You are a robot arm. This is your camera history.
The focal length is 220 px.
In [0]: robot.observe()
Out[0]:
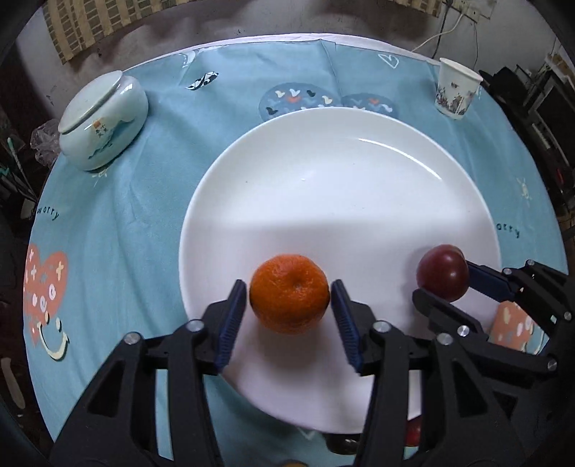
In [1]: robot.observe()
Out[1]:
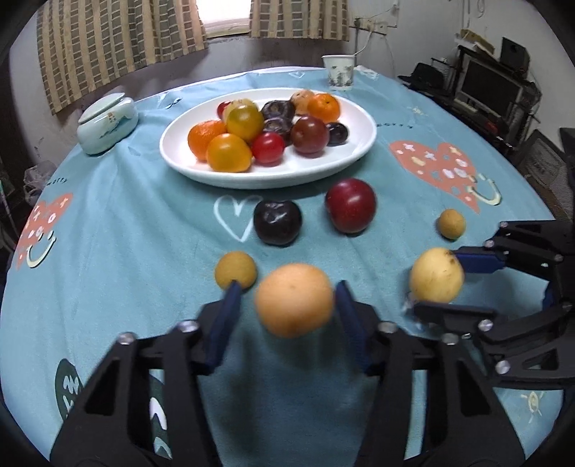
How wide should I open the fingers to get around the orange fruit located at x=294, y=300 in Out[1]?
Best guess: 4.3 centimetres.
